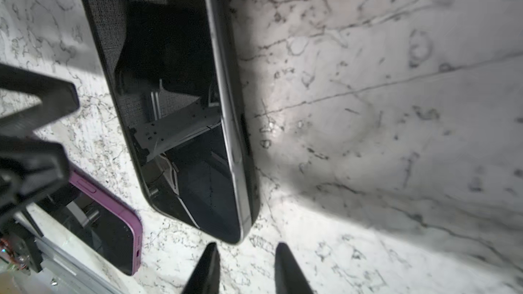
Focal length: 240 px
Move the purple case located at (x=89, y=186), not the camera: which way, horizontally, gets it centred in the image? Right
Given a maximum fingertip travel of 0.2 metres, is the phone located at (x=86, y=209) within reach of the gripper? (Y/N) Y
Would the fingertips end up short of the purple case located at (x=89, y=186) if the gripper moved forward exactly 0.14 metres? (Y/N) N
